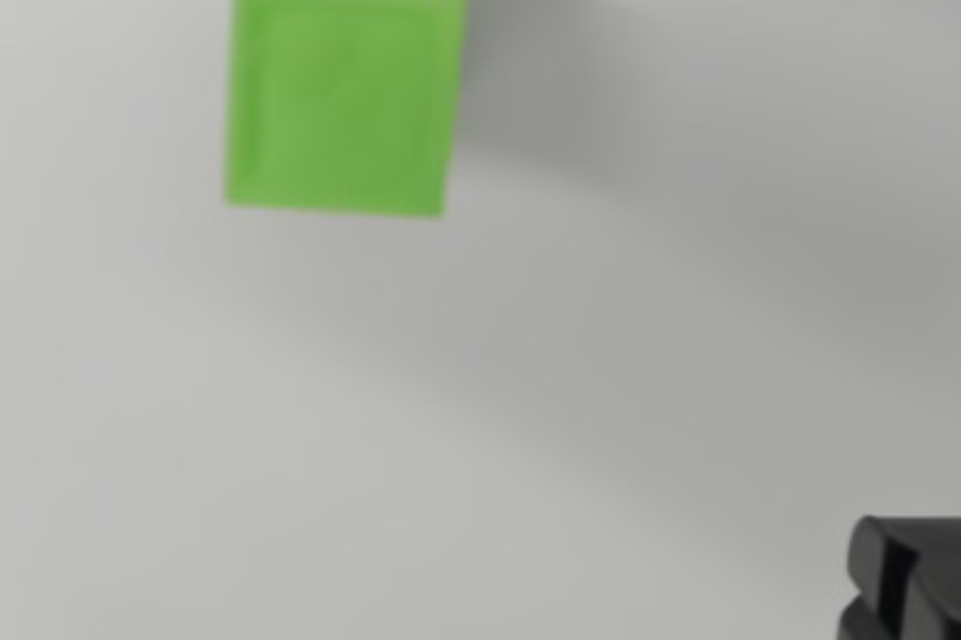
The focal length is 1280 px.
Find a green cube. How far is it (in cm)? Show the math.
Position in the image: (347, 44)
Edge pixels: (230, 74), (457, 88)
Apparent size = √((457 − 230)² + (88 − 74)²) = 227 px
True size ≈ 5.3 cm
Distance from the camera = focal length × true size / apparent size = 1280 × 5.3 / 227 = 29.9 cm
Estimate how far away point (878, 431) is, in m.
0.436
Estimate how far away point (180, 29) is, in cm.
40.1
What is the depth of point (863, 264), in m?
0.420
